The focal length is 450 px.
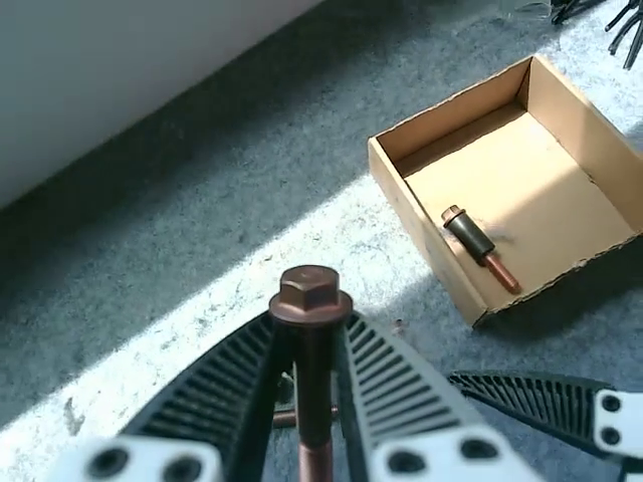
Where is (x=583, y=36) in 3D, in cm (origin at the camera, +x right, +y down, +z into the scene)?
(23.9, -18.6, 41.3)

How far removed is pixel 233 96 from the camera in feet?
1.467

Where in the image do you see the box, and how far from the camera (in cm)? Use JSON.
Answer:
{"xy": [543, 187], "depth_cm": 36.0}

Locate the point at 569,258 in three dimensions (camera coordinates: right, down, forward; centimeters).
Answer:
(18.2, 1.3, 33.5)

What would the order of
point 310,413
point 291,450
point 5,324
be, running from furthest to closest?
1. point 5,324
2. point 291,450
3. point 310,413

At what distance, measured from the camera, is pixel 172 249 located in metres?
0.390

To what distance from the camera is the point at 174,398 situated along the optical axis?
8.8 cm

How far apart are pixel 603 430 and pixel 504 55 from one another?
0.365 m

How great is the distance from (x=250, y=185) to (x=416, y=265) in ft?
0.531

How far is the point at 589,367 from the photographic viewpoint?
306mm

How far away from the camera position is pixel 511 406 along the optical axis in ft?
0.558

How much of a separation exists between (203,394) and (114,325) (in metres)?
0.318

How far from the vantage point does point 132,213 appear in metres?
0.411

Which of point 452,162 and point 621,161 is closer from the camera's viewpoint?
point 621,161

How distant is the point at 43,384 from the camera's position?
1.175 ft

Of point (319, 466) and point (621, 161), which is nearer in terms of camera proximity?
point (319, 466)

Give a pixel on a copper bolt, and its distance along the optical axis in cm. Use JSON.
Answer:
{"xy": [309, 301], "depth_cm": 10.8}

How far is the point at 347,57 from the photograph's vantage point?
445 mm

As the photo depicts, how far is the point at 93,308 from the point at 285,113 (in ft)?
0.790
